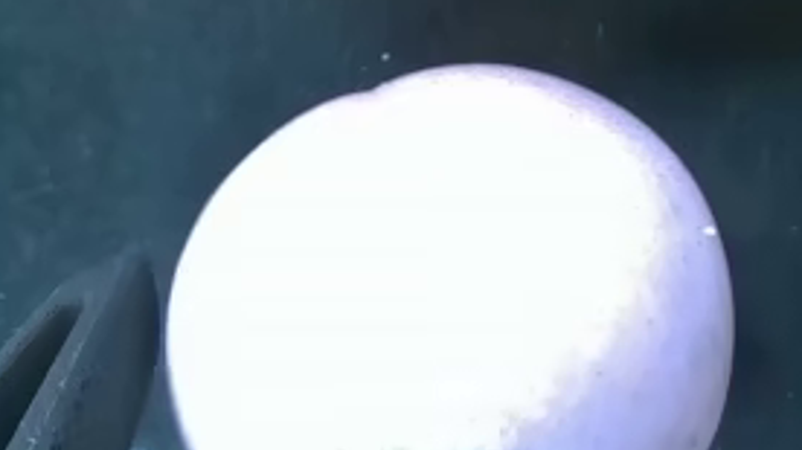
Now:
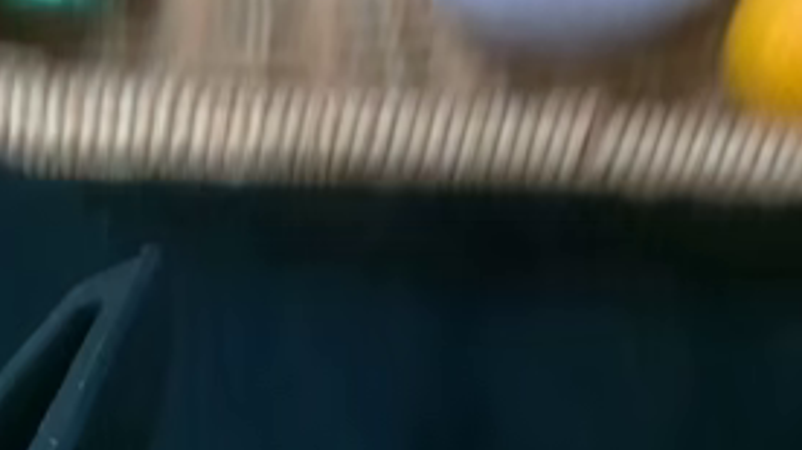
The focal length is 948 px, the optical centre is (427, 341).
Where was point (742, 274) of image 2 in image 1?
out of view
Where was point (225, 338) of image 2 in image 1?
hidden
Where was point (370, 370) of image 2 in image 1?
out of view
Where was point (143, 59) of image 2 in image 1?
out of view
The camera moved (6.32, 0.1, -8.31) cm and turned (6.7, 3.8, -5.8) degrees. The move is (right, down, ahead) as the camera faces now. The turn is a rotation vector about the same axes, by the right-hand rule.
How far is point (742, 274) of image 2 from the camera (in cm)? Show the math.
In image 1: out of view, so can't triangulate
Estimated depth ≈ 22.1 cm
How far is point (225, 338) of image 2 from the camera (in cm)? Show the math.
In image 1: hidden, so can't triangulate
Estimated depth ≈ 21.8 cm
